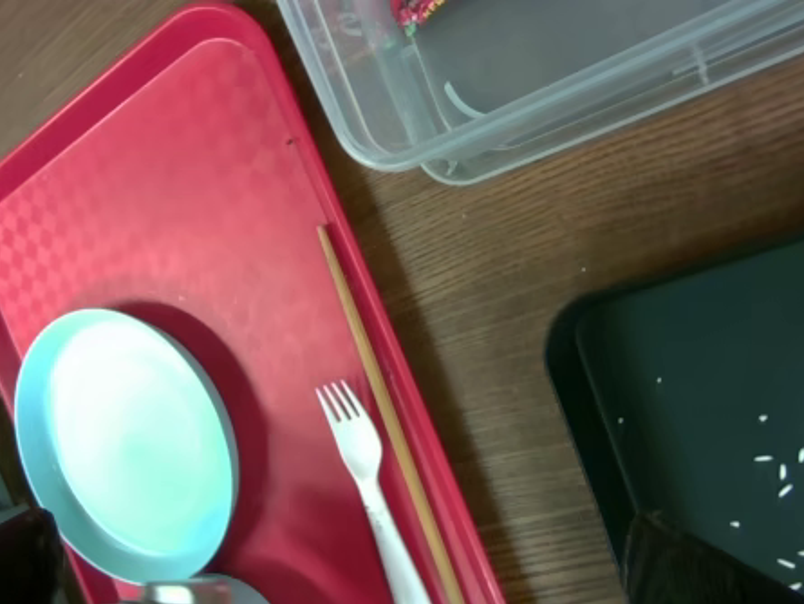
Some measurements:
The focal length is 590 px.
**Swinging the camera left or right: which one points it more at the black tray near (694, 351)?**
right

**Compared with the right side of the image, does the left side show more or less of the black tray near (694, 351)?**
less

